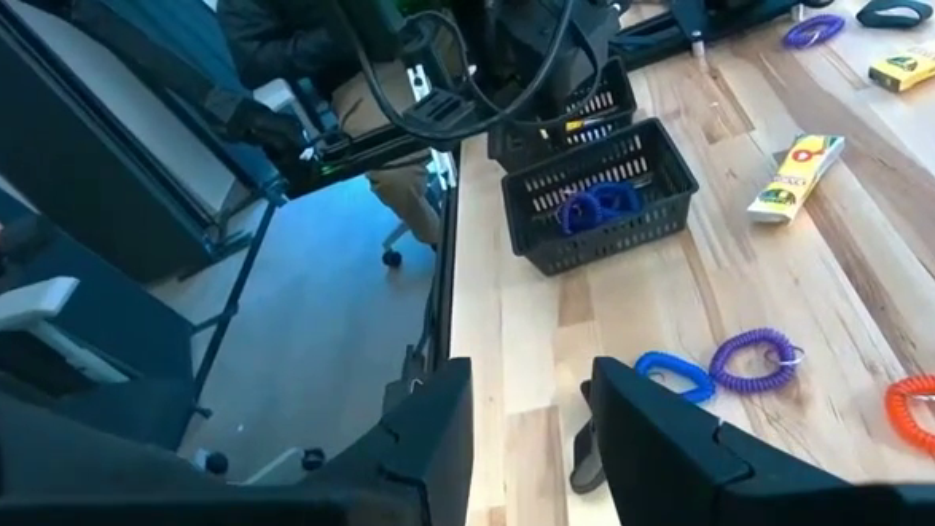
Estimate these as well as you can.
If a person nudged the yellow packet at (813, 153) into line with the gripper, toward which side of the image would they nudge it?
left

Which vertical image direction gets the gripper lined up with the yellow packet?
up

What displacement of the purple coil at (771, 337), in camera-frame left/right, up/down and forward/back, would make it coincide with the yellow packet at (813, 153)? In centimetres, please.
right: 6.7 centimeters, up: 14.2 centimeters, forward: 6.0 centimeters

